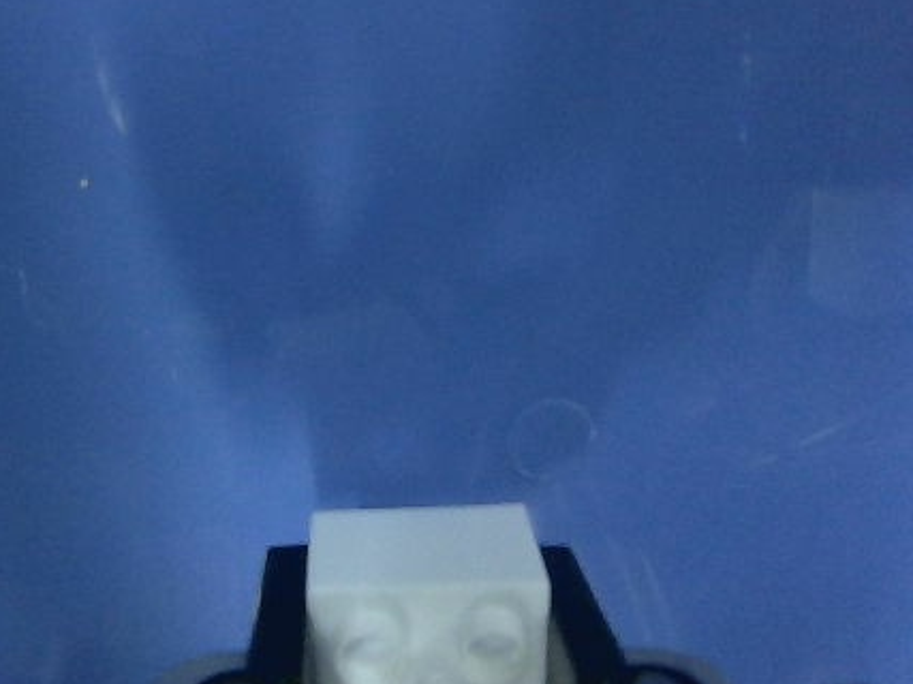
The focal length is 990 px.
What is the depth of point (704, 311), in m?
0.176
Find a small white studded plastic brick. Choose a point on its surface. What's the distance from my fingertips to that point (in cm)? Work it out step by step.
Where the fingertips would meet: at (416, 607), depth ≈ 16.0 cm
Small white studded plastic brick: at (426, 599), depth ≈ 13.2 cm
Forward = object depth - fingertip depth = 13.2 - 16.0 = -2.8 cm
Right of the fingertips ≈ -0.1 cm
Down from the fingertips ≈ -1.1 cm
Straight-line distance = √(forward² + right² + down²) = √((-2.8)² + (-0.1)² + (-1.1)²) = 3.0 cm
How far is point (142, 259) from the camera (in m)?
0.159
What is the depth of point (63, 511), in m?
0.172
